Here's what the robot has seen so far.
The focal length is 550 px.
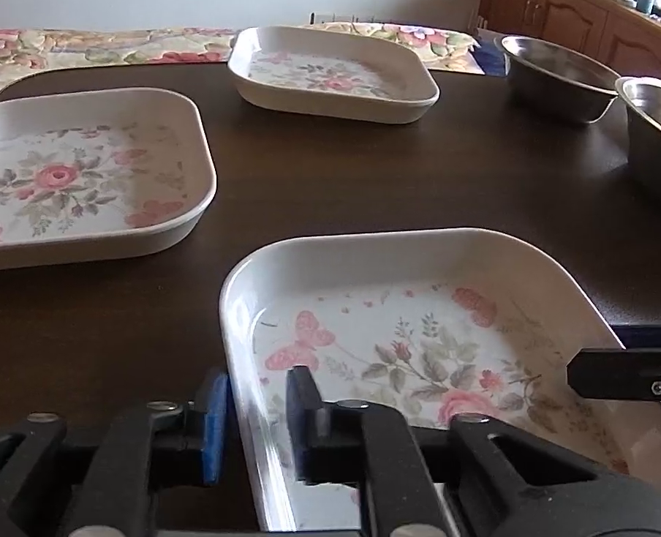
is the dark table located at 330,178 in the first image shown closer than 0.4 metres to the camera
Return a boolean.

True

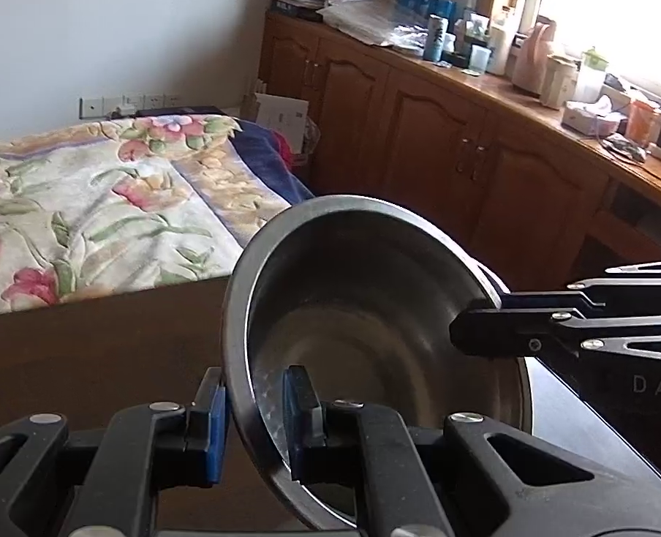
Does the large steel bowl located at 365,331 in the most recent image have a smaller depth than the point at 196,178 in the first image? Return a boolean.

True

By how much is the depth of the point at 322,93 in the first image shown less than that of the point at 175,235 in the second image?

0.621 metres

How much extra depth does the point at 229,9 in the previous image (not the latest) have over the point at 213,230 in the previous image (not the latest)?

1.700 metres

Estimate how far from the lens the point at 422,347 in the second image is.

0.218 metres

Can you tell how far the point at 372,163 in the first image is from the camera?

0.318 metres

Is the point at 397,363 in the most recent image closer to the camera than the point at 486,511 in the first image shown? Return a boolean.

False

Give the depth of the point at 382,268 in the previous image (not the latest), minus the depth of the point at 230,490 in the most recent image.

-0.056 metres

